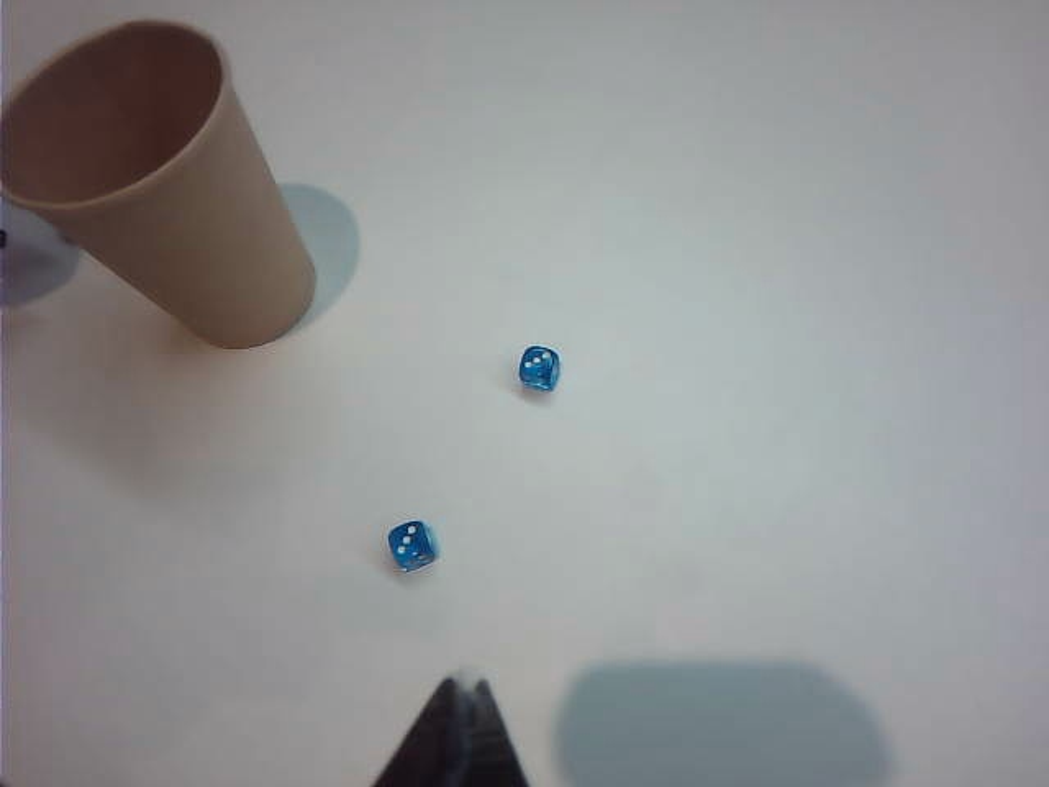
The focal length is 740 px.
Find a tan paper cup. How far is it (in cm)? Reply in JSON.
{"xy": [128, 143], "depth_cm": 25.9}
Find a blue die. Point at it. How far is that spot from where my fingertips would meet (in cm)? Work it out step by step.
Where the fingertips would meet: pixel (464, 681), depth ≈ 9.6 cm
Blue die: pixel (413, 545), depth ≈ 23.2 cm
Forward = object depth − fingertip depth = 23.2 − 9.6 = 13.6 cm
Right of the fingertips ≈ -2.8 cm
Down from the fingertips ≈ 1.1 cm
Straight-line distance = √(forward² + right² + down²) = √(13.6² + (-2.8)² + 1.1²) = 13.9 cm
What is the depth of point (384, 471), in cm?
25.8
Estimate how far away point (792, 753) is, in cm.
20.4
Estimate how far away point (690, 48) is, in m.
0.33
